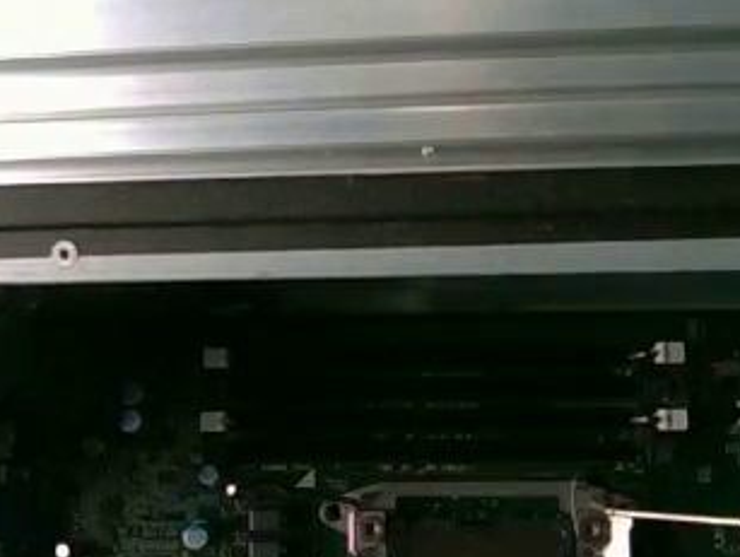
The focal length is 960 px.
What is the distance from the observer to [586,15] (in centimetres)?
34.9

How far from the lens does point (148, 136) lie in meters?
0.356

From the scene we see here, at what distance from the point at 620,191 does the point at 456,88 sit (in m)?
0.190

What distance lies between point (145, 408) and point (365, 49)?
152 mm

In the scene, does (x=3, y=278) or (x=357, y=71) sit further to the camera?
(x=357, y=71)

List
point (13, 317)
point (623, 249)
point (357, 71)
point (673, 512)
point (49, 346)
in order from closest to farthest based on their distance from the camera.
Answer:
point (623, 249)
point (13, 317)
point (673, 512)
point (49, 346)
point (357, 71)

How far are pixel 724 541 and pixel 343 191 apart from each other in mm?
199

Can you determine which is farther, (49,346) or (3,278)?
(49,346)

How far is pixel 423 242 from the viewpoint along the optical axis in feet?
0.557

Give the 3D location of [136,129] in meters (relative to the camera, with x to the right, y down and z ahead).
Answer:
(-0.087, -0.056, 0.357)

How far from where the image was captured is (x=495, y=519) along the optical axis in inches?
11.96

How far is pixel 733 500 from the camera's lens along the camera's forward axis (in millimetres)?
301

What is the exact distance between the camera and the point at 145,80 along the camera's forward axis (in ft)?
1.180

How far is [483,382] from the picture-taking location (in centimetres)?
31.0

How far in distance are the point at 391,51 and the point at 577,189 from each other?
0.199 m

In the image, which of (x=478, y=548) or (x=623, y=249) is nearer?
(x=623, y=249)

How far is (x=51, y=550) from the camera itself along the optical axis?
31.3 cm

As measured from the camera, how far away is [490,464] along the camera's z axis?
12.07 inches

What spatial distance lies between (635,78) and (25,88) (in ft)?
0.745

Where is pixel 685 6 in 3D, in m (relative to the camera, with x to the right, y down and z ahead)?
(0.114, -0.098, 0.346)

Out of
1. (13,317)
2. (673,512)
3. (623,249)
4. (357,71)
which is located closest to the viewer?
(623,249)

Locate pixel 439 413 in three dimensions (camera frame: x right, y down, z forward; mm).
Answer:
(23, 44, 310)

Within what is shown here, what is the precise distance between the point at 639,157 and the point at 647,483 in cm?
11.5
